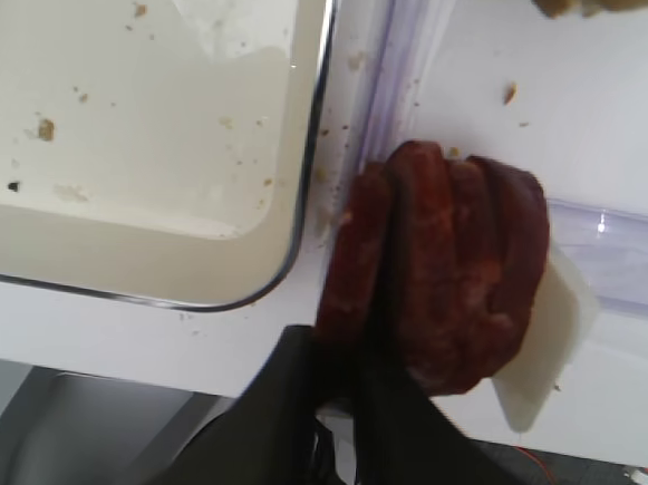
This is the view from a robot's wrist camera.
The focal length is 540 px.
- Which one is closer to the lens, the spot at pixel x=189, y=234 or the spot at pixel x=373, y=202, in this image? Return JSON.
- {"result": "spot at pixel x=373, y=202"}
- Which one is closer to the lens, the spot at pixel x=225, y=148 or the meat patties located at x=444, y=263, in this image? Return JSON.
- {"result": "meat patties located at x=444, y=263"}
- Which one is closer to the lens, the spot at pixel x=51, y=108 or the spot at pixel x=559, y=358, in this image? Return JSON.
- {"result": "spot at pixel x=559, y=358"}
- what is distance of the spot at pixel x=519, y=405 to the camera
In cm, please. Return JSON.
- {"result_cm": 12.4}
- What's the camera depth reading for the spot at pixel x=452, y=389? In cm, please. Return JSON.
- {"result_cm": 12.5}
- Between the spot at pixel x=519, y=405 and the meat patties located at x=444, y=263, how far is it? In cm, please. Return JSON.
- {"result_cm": 4.0}
